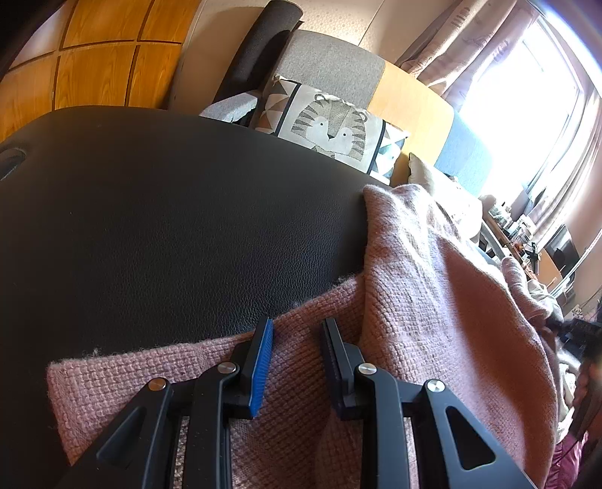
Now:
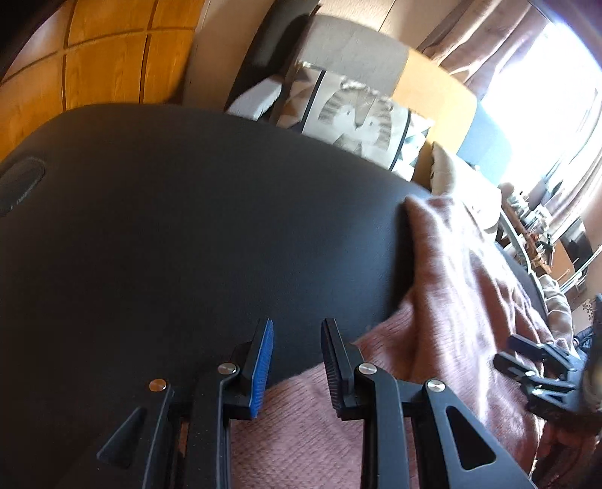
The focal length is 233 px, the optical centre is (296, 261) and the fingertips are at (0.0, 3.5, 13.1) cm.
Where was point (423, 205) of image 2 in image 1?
[382, 190]
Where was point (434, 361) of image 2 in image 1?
[382, 340]
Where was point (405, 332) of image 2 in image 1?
[349, 309]
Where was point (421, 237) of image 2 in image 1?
[375, 215]
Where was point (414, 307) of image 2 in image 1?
[361, 283]
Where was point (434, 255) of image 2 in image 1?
[387, 229]
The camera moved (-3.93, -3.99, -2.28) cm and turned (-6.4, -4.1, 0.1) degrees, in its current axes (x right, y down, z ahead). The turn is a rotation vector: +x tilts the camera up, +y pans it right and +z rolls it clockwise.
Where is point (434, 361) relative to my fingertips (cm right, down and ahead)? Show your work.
Same point in image 1: (382, 340)
Lens distortion: too large to triangulate
Depth: about 11.8 cm
Right of the camera: about 8.6 cm
Down from the camera: about 6.3 cm
Offset = (right, down, depth) - fingertips = (8.6, 6.3, 11.8) - (0.0, 3.5, 13.1) = (8.6, 2.8, -1.3) cm
Is that point where the fingertips would close? no
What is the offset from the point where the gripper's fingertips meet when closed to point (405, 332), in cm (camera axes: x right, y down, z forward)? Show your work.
Same point in image 1: (349, 309)
Lens distortion: too large to triangulate
Depth: about 14.5 cm
Right of the camera: about 7.6 cm
Down from the camera: about 5.0 cm
Offset = (right, down, depth) - fingertips = (7.6, 5.0, 14.5) - (0.0, 3.5, 13.1) = (7.6, 1.5, 1.4) cm
Is that point where the fingertips would close? no
